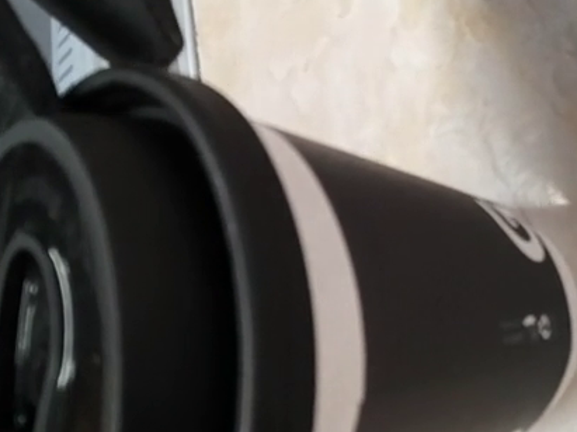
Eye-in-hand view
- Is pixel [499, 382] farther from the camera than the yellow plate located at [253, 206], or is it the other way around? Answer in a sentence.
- I don't see a yellow plate.
- Find the cup and give the pixel.
- [385, 334]
